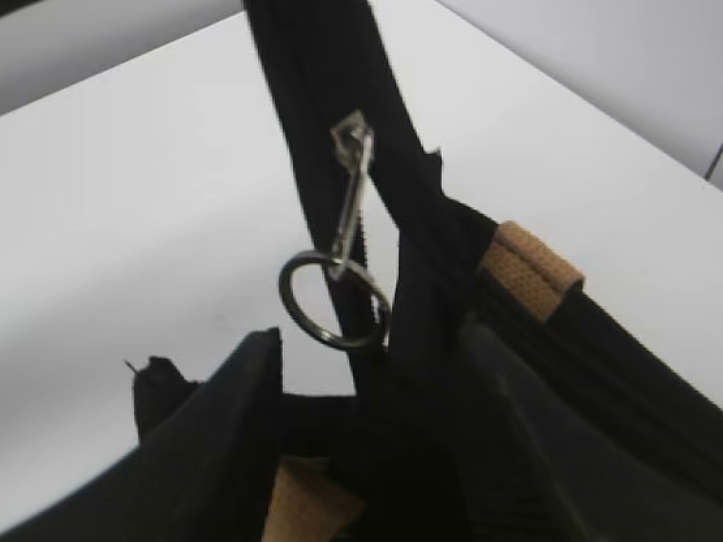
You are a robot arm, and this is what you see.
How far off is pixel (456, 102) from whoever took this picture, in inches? ~19.0 inches
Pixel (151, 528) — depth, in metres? ~0.064 metres
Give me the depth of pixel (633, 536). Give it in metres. ~0.062 metres
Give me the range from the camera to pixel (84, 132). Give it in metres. ~0.474 metres
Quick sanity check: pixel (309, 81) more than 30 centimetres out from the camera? no
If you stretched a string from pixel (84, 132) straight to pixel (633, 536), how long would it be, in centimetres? ~48.9 centimetres
